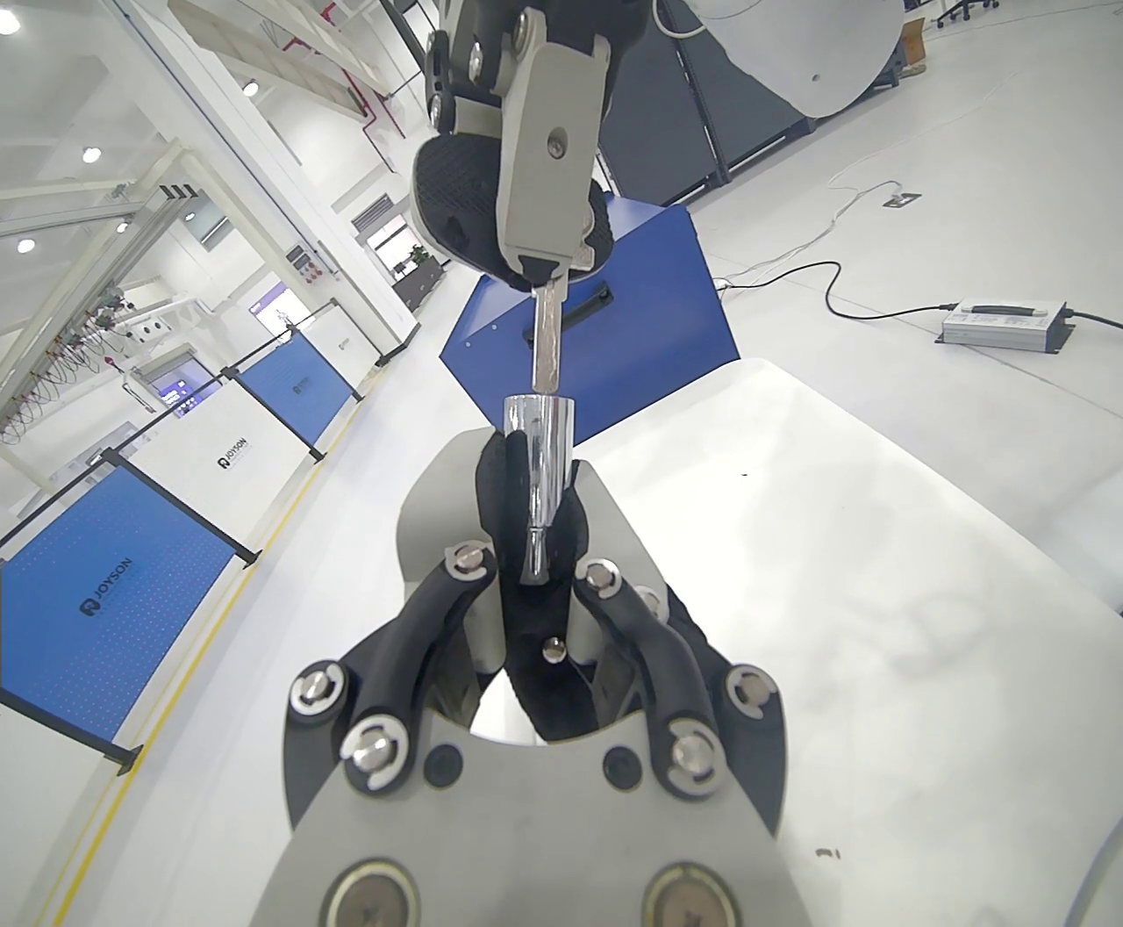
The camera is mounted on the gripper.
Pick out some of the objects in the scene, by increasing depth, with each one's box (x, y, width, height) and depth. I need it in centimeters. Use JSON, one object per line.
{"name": "blue box", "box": [441, 198, 298, 245], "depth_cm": 62.2}
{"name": "white partition panel", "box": [131, 383, 177, 160], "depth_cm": 337.4}
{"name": "blue partition panel", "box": [241, 333, 110, 111], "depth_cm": 443.0}
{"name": "white partition panel", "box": [302, 305, 77, 82], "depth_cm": 543.7}

